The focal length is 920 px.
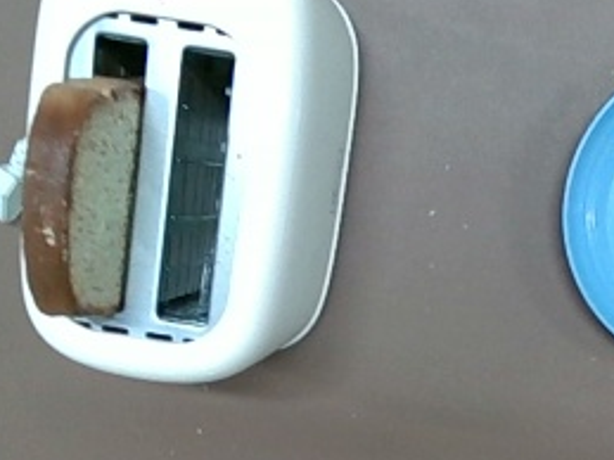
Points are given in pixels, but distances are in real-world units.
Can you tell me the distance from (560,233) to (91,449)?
0.35 m

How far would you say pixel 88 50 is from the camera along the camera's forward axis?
1.521ft

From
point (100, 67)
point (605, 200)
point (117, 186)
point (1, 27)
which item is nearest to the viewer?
point (117, 186)

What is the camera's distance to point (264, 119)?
448mm

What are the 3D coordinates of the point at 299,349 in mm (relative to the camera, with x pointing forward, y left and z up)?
(612, 4, -80)

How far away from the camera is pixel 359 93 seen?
0.60 m

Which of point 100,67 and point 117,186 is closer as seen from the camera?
point 117,186

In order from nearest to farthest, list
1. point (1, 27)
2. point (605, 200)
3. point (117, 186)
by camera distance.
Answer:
point (117, 186), point (605, 200), point (1, 27)

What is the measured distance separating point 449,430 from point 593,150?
0.20 metres

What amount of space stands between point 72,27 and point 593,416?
37.9cm

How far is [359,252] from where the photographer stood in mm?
602

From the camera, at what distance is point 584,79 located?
1.874 feet

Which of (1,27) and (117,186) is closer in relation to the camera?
(117,186)

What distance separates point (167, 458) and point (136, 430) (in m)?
0.03

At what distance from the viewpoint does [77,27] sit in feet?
1.51

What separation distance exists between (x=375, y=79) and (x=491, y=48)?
0.245 ft

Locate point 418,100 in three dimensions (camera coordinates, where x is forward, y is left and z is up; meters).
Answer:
(0.592, -0.071, 0.080)

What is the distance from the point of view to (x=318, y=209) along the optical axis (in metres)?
0.52

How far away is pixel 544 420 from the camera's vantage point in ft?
1.91

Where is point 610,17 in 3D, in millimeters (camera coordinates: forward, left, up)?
(567, -187, 130)

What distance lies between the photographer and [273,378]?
0.62m

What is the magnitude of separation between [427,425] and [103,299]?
0.25 metres

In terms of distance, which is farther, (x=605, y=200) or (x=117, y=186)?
(x=605, y=200)
